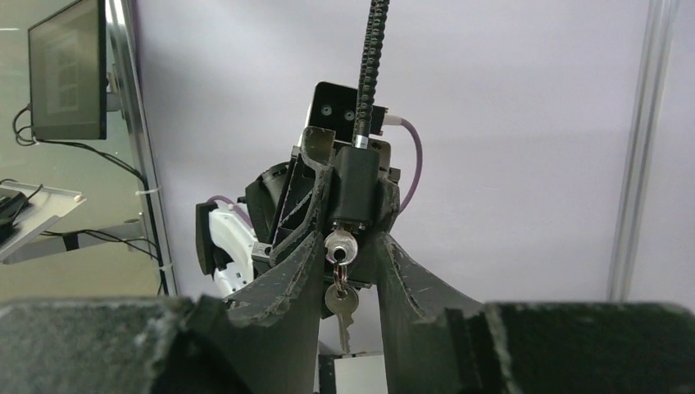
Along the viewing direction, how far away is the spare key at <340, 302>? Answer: 0.151 m
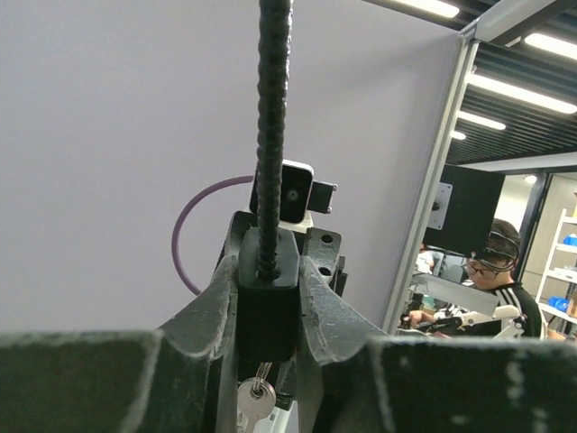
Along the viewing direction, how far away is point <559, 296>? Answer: 4.224 m
